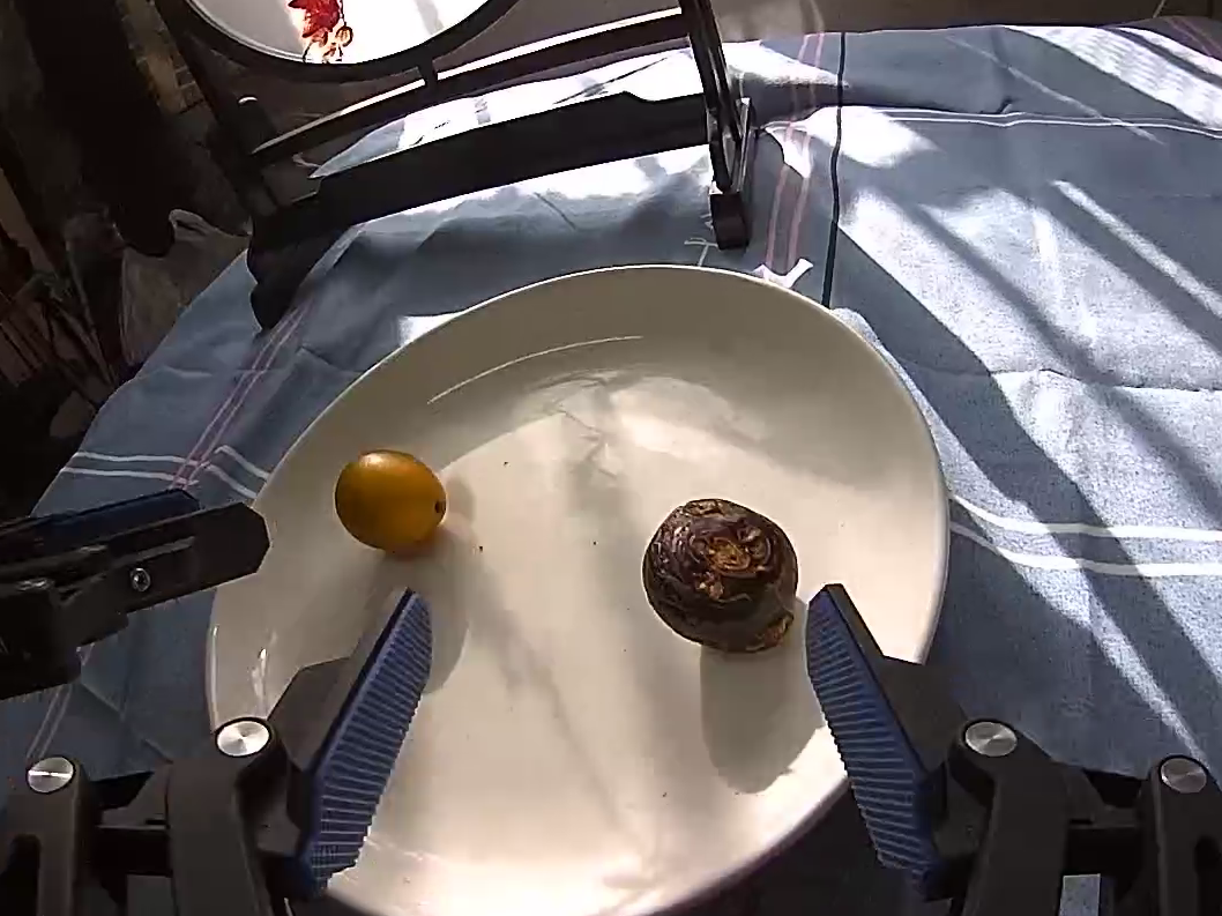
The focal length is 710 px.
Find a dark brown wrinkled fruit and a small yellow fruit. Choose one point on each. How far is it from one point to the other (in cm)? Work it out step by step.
Dark brown wrinkled fruit: at (716, 566), depth ≈ 18.8 cm
Small yellow fruit: at (388, 498), depth ≈ 24.8 cm
Gap in the image plane ≈ 11.1 cm
Depth gap = 24.8 − 18.8 = 6.0 cm
Distance = √(gap in the image plane² + depth gap²) = √(11.1² + 6.0²) = 12.6 cm
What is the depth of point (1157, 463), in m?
0.19
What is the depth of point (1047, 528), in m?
0.20
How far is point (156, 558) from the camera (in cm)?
14.1
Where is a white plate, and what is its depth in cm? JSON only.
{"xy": [594, 769], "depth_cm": 18.3}
